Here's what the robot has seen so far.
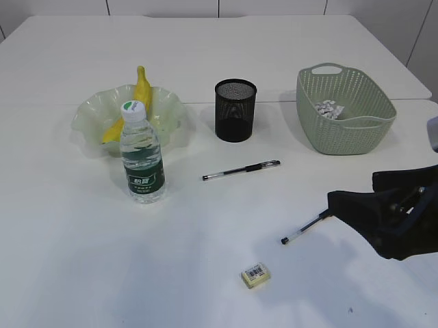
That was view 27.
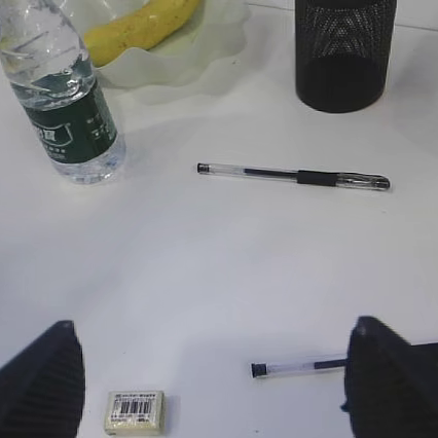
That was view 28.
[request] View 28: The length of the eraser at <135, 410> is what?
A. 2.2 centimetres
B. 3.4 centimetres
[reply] B
